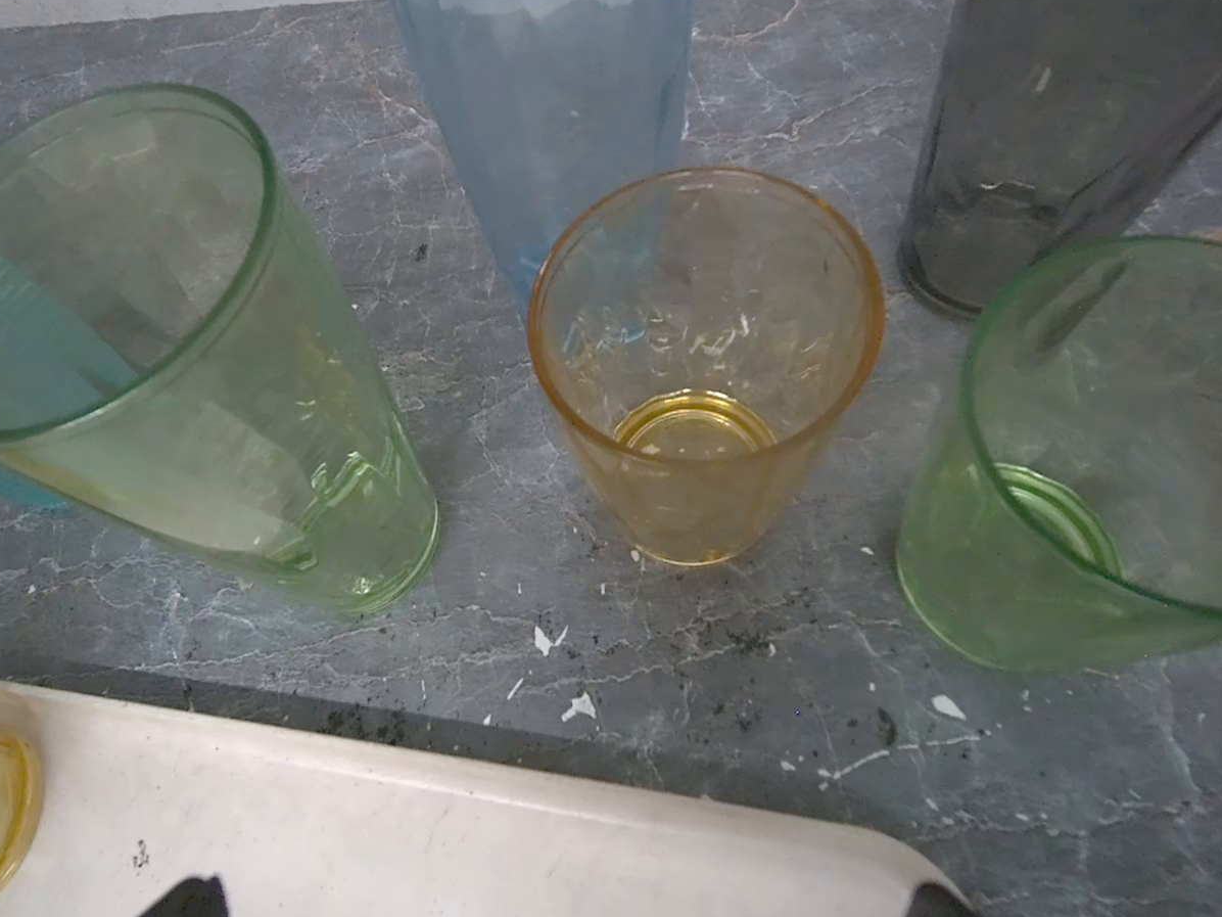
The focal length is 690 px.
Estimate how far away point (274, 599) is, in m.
0.253
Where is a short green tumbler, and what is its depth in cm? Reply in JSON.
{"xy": [90, 354], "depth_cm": 16.8}
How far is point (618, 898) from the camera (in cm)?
19.7
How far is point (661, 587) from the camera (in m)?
0.233
